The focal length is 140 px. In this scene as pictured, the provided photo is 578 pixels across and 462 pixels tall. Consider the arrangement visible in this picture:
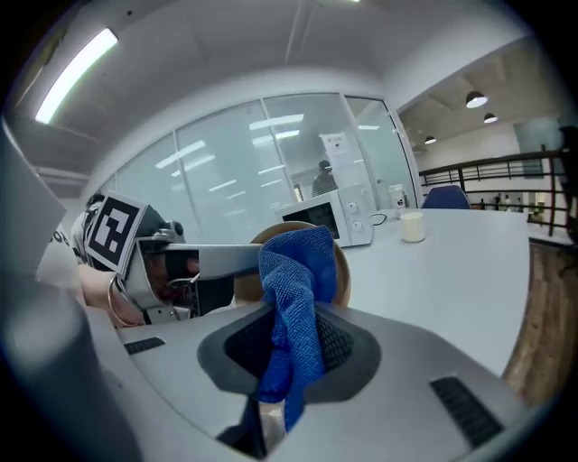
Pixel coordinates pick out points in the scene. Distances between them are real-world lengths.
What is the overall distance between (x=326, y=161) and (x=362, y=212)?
1.184 meters

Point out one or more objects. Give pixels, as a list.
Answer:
- blue knit cloth (293, 307)

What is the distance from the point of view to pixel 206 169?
3.996 feet

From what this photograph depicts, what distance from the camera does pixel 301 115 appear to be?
1280 millimetres

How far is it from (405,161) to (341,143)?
1.126m

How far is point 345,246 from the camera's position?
0.579 metres

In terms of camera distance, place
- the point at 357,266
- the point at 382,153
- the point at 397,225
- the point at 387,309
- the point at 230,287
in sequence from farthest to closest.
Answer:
the point at 382,153 > the point at 397,225 > the point at 357,266 > the point at 387,309 > the point at 230,287

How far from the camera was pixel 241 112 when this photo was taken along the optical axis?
1175mm

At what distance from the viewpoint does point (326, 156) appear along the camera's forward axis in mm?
1393

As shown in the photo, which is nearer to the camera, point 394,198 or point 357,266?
point 357,266

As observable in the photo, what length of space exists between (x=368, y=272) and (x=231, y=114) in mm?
1872

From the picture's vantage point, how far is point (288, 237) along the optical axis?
107 millimetres

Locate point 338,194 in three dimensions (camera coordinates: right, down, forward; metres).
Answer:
(0.174, -0.146, 0.495)

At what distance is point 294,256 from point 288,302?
35 mm

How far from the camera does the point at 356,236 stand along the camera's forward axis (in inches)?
20.07

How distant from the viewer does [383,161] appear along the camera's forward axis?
1531 millimetres

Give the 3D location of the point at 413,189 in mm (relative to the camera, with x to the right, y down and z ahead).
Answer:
(1866, -677, 1655)

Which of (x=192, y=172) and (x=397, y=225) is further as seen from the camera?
(x=192, y=172)
